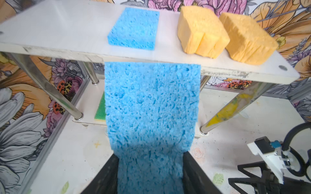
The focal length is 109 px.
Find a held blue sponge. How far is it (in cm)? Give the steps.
Pixel: (151, 103)
Edge pixels: (107, 127), (195, 127)
Size in the image = 195 - 107 = 88 px
Physical size ~ 6.5 cm
Depth = focal length * physical size / size in the image = 109 * 6.5 / 88 = 8.1 cm
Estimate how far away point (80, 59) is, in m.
0.170
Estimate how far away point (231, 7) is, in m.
0.375
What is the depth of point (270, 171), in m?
0.287
